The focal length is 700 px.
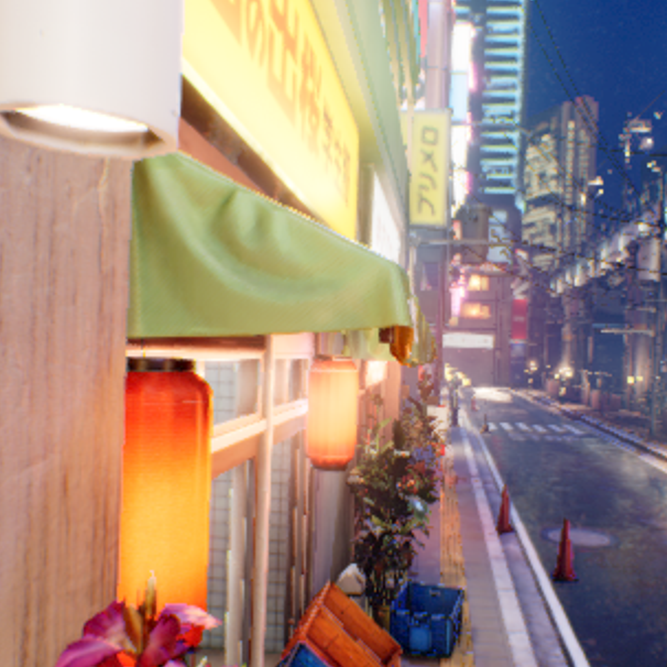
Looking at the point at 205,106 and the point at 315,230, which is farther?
the point at 205,106

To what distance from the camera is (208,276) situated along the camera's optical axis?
2.03 m

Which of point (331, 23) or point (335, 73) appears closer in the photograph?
point (331, 23)

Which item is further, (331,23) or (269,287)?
(331,23)

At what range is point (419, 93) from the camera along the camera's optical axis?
48239mm

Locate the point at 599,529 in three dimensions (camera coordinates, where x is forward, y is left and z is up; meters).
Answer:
(12.71, -5.03, -3.70)

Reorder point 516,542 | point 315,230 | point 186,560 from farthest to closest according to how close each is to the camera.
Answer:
point 516,542 → point 186,560 → point 315,230

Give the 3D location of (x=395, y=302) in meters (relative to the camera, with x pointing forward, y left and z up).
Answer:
(1.94, -0.18, 0.08)

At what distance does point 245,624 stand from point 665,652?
5165 millimetres

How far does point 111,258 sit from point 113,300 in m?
0.11

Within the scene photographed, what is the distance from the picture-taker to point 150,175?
6.83ft

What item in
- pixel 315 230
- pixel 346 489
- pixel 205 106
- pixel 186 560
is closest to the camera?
pixel 315 230

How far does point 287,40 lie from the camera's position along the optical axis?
427 cm

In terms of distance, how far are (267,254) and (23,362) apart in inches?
29.0

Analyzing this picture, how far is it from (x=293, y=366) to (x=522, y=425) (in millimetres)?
27161

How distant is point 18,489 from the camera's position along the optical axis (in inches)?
59.1

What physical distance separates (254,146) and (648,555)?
1032 centimetres

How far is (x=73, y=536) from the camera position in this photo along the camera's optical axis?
1722 mm

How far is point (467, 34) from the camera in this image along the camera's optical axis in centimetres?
5048

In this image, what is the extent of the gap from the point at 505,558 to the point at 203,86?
376 inches

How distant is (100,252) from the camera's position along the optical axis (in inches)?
71.8

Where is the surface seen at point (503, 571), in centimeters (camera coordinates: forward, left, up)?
(941, -236, -329)

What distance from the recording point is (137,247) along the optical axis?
6.90ft
